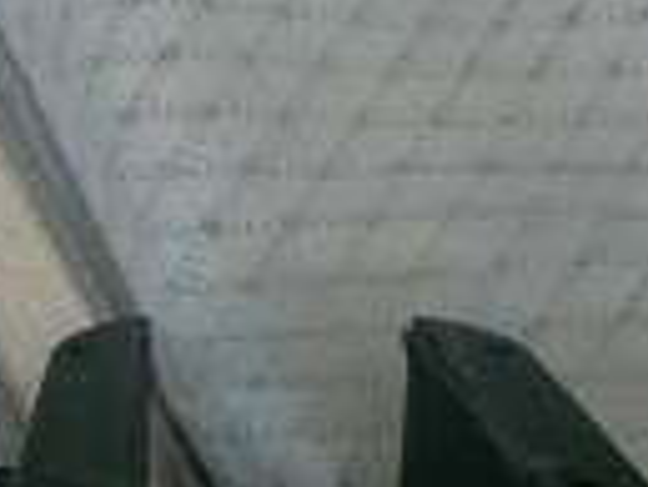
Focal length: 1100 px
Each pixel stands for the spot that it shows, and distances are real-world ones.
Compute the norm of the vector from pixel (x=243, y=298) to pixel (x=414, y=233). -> 0.023 m
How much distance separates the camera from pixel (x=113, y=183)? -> 0.127 m
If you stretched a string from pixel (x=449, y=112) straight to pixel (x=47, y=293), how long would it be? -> 0.054 m
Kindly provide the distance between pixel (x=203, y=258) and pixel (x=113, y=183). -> 0.014 m
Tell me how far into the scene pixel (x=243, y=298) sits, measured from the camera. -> 0.128 m
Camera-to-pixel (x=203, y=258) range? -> 0.127 m
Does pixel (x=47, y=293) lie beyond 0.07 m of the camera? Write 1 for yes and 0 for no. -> 1
